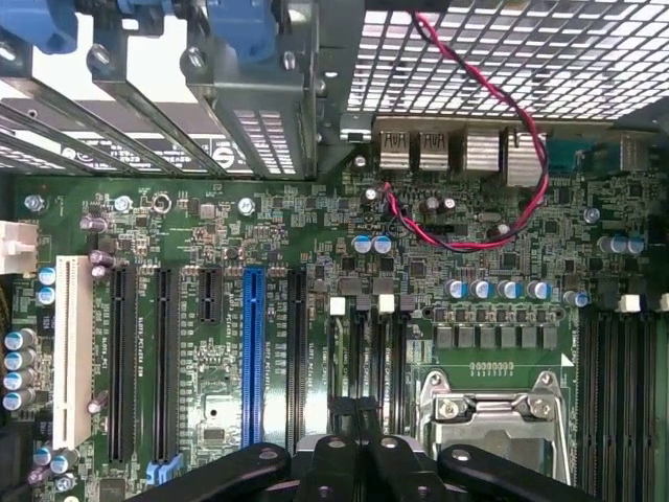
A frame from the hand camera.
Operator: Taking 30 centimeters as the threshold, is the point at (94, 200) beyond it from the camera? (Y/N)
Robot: N
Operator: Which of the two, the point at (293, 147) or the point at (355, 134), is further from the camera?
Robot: The point at (355, 134)
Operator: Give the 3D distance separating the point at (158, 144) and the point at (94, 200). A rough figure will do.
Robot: 7 centimeters
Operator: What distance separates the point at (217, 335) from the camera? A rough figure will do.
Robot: 20 centimeters
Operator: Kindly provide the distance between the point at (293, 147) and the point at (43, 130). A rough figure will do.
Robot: 8 centimeters
